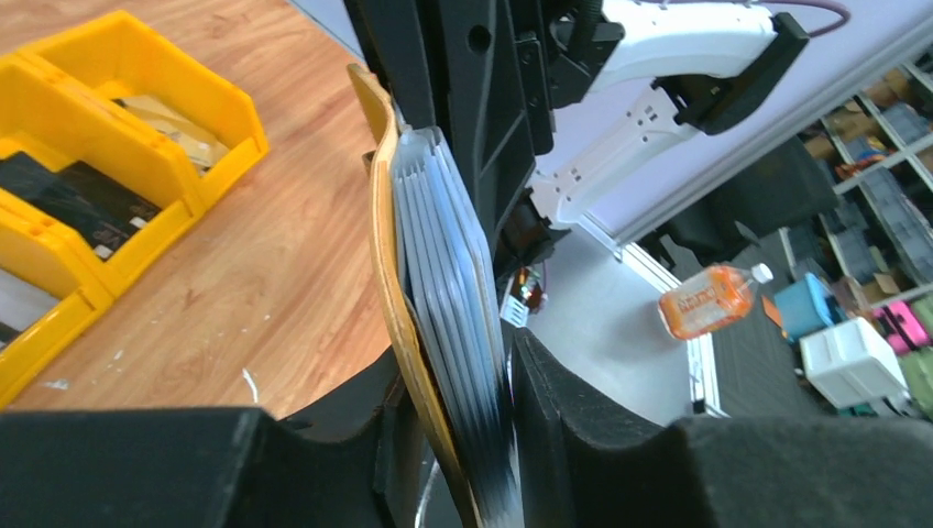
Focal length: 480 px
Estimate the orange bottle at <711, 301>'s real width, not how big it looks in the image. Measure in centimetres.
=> 10.4
